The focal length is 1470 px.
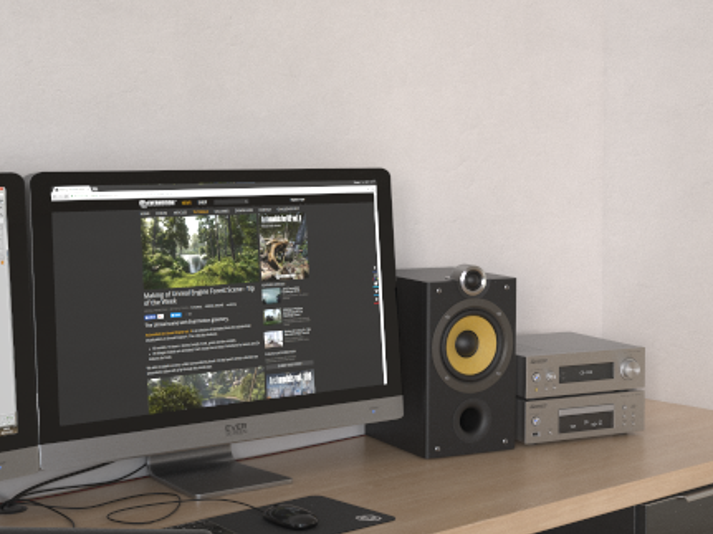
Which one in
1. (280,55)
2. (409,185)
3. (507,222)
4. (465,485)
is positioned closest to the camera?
(465,485)

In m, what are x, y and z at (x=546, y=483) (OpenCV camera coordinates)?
(0.33, 0.37, 2.56)

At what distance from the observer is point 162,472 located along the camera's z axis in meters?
2.59

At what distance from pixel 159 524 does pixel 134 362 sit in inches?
10.6

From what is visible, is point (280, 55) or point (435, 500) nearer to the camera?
point (435, 500)

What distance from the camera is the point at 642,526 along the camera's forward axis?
8.55ft

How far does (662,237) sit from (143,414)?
1.39 metres

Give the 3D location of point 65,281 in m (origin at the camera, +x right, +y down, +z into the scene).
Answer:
(-0.46, 0.02, 2.33)

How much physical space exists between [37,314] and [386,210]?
71 cm

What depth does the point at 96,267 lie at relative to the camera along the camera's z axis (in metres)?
2.37

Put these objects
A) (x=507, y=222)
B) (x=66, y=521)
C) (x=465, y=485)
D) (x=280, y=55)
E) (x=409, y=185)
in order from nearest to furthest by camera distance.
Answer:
(x=66, y=521)
(x=465, y=485)
(x=280, y=55)
(x=409, y=185)
(x=507, y=222)

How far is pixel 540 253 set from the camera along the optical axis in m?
3.27

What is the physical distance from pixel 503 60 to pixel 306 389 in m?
0.94

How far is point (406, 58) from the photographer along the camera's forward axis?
9.67 ft

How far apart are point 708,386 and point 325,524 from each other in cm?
125

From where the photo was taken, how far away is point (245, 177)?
254 centimetres

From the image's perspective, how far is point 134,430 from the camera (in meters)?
2.40

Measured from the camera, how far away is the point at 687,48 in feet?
10.5

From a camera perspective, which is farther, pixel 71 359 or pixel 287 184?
pixel 287 184

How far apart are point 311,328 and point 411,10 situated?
0.74 metres

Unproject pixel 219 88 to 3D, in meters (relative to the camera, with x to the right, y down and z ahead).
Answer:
(-0.25, -0.32, 2.64)

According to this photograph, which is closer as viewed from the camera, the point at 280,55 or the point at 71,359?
the point at 71,359

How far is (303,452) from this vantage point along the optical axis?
9.17 feet
